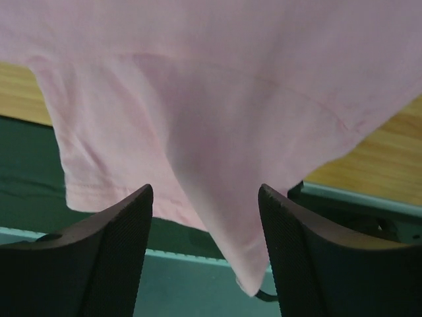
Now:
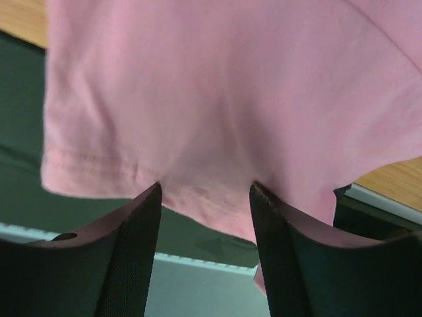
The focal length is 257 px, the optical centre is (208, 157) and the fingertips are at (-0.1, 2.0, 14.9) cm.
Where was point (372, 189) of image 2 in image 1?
[329, 185]
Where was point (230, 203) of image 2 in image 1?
[199, 208]
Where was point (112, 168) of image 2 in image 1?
[107, 191]
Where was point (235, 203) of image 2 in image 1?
[202, 207]
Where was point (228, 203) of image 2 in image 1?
[197, 208]
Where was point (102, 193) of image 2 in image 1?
[103, 208]
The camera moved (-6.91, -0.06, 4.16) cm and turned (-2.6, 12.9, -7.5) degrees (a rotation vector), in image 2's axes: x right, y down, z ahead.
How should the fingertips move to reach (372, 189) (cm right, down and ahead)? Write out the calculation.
Same point in image 1: (329, 185)
Lens distortion: small
Without the rotation = (329, 185) rotated by (2.6, -12.9, 7.5) degrees = (260, 182)
Shift in x = 260 − 372 = -112 px
Pixels from centre = 260 − 208 = 52 px
Depth = (focal length × move right − pixels from centre × move ahead) / shift = (257 × (-6.91) − 52 × 4.16) / (-112) = (-1775.87 − 216.32) / (-112) = -1992.19 / (-112) = 17.8 cm
Right of the camera ≈ 11.5 cm
Down from the camera ≈ 2.3 cm
From the fingertips = (right, down, depth) − fingertips = (11.5, 2.3, 17.8) − (-0.1, 2.0, 14.9) = (11.6, 0.3, 2.9) cm
Between the fingers? no
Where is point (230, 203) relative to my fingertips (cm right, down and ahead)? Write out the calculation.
Same point in image 1: (199, 208)
Lens distortion: small
Without the rotation = (199, 208) rotated by (2.6, -12.9, 7.5) degrees = (134, 192)
Shift in x = 134 − 230 = -96 px
Pixels from centre = 134 − 208 = -74 px
Depth = (focal length × move right − pixels from centre × move ahead) / shift = (257 × (-6.91) − (-74) × 4.16) / (-96) = (-1775.87 − (-307.84)) / (-96) = -1468.03 / (-96) = 15.3 cm
Right of the camera = (x − centre x) × depth / focal length = (230 − 208) × 15.3 / 257 = 1.3 cm
Down from the camera = (y − centre y) × depth / focal length = (203 − 157) × 15.3 / 257 = 2.7 cm
From the fingertips = (right, down, depth) − fingertips = (1.3, 2.7, 15.3) − (-0.1, 2.0, 14.9) = (1.4, 0.7, 0.4) cm
Between the fingers? yes
